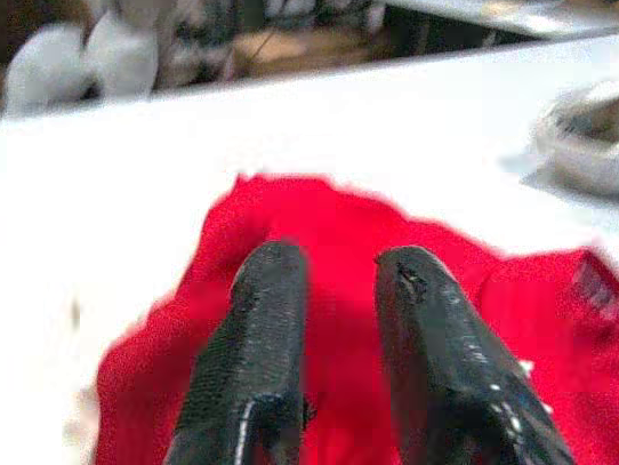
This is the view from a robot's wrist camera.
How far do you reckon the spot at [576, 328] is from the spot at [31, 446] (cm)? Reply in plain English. It's about 25.0 cm.
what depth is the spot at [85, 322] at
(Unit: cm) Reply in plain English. I'd say 23.0 cm.
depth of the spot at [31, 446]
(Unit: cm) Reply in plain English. The spot at [31, 446] sits about 17.8 cm away.
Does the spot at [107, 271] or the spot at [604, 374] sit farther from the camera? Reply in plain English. Looks like the spot at [107, 271].
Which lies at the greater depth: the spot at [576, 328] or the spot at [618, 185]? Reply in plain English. The farther one is the spot at [618, 185].
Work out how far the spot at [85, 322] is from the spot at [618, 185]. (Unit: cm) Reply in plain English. Around 37.5 cm, point to point.
